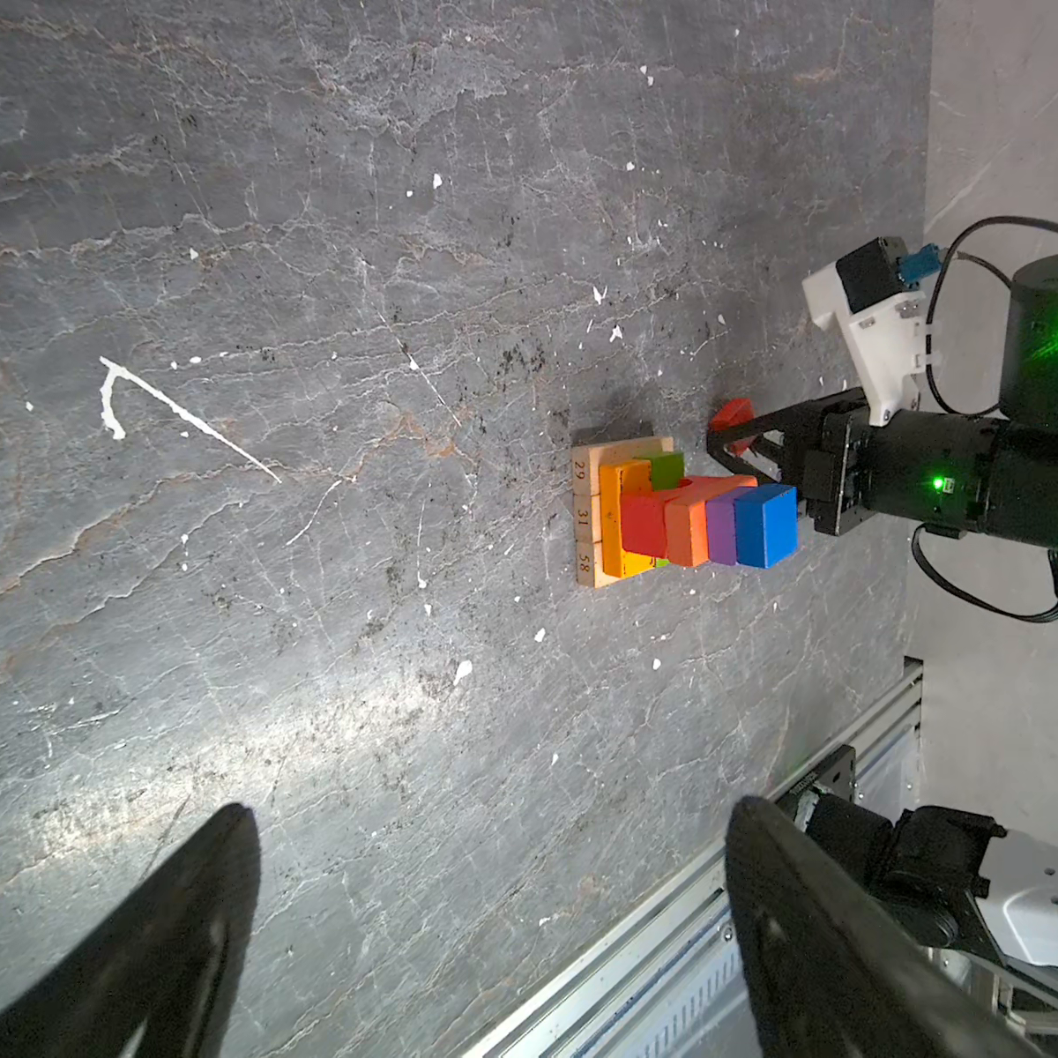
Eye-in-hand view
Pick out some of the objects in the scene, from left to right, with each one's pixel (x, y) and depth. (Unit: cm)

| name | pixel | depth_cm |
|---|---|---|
| yellow wooden block | [586, 460] | 32.2 |
| yellow wooden block | [587, 509] | 32.8 |
| yellow wooden block | [591, 572] | 33.4 |
| yellow wooden block | [632, 475] | 32.1 |
| green wooden block | [667, 468] | 33.9 |
| orange wooden block | [684, 510] | 28.2 |

